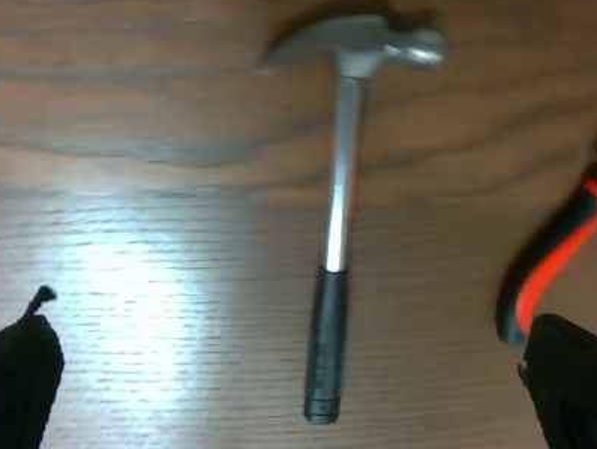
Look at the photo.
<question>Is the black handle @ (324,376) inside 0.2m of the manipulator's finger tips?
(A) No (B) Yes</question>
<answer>(B)</answer>
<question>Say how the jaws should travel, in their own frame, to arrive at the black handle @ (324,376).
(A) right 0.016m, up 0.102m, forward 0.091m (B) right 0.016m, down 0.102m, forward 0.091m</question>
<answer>(B)</answer>
